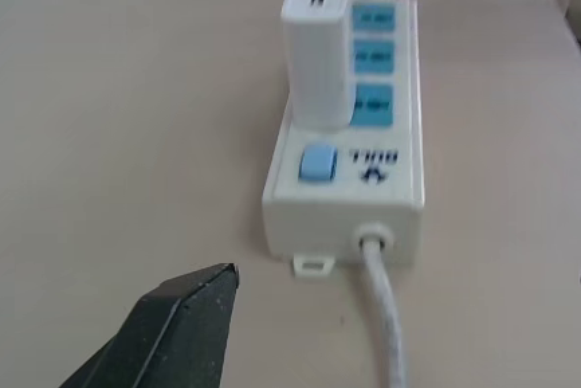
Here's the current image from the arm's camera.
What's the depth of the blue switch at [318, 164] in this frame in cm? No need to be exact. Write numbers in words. Nineteen centimetres.
